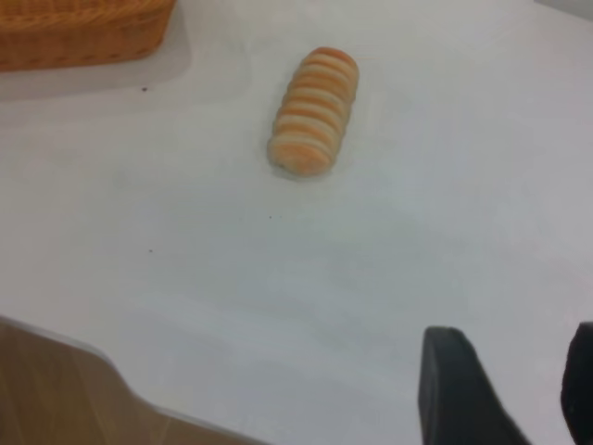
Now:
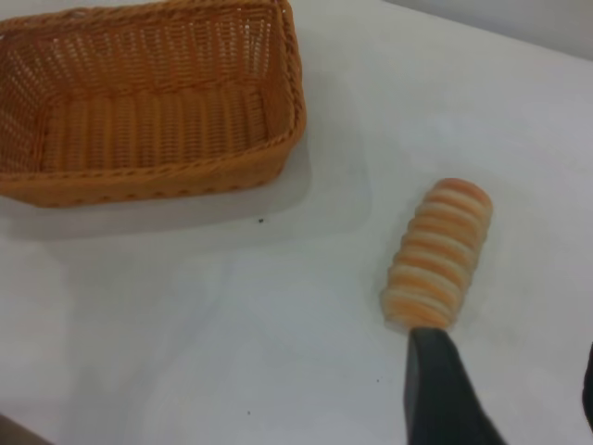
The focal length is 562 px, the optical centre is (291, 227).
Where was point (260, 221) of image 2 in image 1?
[143, 89]
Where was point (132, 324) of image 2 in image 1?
[16, 184]
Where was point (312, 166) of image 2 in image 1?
[192, 42]
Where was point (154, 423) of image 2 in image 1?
[51, 269]
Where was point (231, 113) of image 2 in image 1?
out of view
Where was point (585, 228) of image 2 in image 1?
[434, 93]
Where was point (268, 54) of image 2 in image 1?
out of view
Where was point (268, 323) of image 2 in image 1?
[161, 177]
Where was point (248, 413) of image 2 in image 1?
[149, 253]
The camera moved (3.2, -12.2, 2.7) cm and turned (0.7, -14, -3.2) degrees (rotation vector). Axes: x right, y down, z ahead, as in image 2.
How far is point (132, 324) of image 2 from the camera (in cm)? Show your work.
Same point in image 1: (16, 184)
Lens distortion: small
Without the rotation = (16, 184) rotated by (-0.7, 14, 3.2) degrees = (173, 184)
Disparity in y = 184 - 324 = -140 px
Pixels from centre = 184 - 227 = -43 px
Depth = (focal length * move down - pixels from centre * move ahead) / disparity = (562 * (-12.2) - (-43) * 2.7) / (-140) = (-6856.4 - (-116.1)) / (-140) = -6740.3 / (-140) = 48.1 cm
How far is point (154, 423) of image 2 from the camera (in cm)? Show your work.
Same point in image 1: (51, 269)
Lens distortion: small
Without the rotation = (51, 269) rotated by (-0.7, 14, 3.2) degrees = (199, 264)
Disparity in y = 264 - 423 = -159 px
Pixels from centre = 264 - 227 = 37 px
Depth = (focal length * move down - pixels from centre * move ahead) / disparity = (562 * (-12.2) - 37 * 2.7) / (-159) = (-6856.4 - 99.9) / (-159) = -6956.3 / (-159) = 43.8 cm
